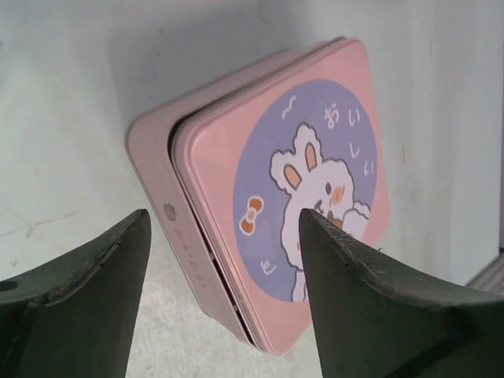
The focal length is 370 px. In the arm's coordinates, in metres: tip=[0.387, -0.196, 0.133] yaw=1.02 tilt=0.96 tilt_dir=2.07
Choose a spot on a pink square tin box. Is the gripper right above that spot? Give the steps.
Pink square tin box: pixel (258, 150)
Going straight down, the gripper lands at: (118, 184)
Offset right in the picture: about 0.065 m
Offset up in the picture: about 0.024 m
Picture right, in the arm's axes = (cos(yaw), sin(yaw)) = (cos(1.02), sin(1.02)) = (0.523, 0.852)
Picture up, in the arm's axes = (-sin(yaw), cos(yaw)) = (-0.852, 0.523)
Move = offset right * picture right + offset up * picture up = 0.065 * (0.523, 0.852) + 0.024 * (-0.852, 0.523) = (0.014, 0.068) m
Target = tip + move = (0.387, -0.196) + (0.014, 0.068) = (0.401, -0.128) m
Distance to move = sqrt(0.014^2 + 0.068^2) = 0.069 m
Lined up (within 0.02 m)? 0.069 >= 0.02, so no
